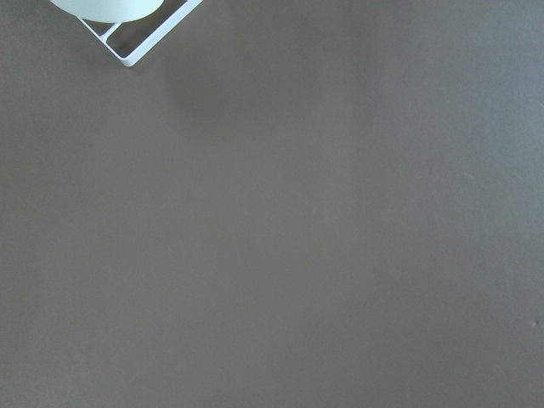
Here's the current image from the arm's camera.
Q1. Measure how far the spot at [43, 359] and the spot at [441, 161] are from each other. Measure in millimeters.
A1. roughly 360 mm

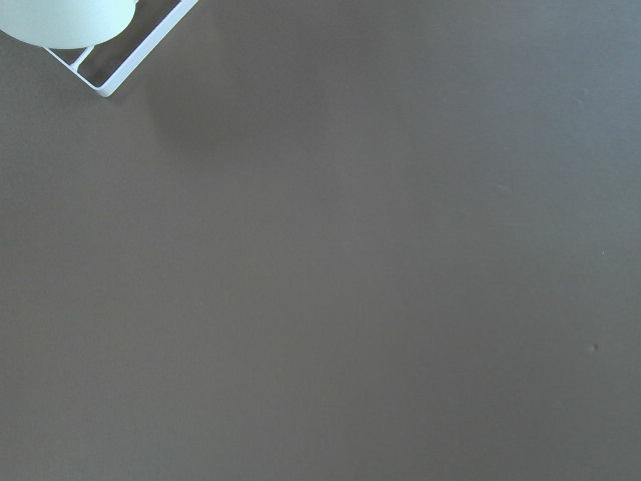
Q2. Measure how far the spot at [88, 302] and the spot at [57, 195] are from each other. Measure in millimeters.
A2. roughly 78 mm

